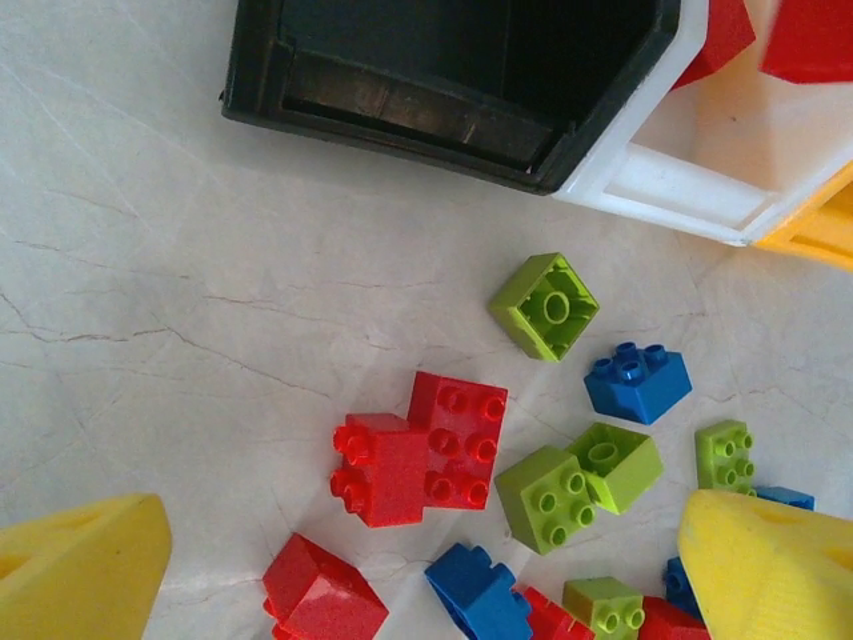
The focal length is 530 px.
(1) Assuming the lime green brick near <543, 306> stays put, should the black bin near <419, 96> be carried down or up in the picture to reach it?
Solution: down
(2) are my fingertips left of the lime green brick near <543, 306>? (Y/N)
Solution: Y
(3) Moving 26 centimeters along the pointing direction, do the gripper's fingertips overshoot the lime green brick near <543, 306>? (Y/N)
Solution: Y
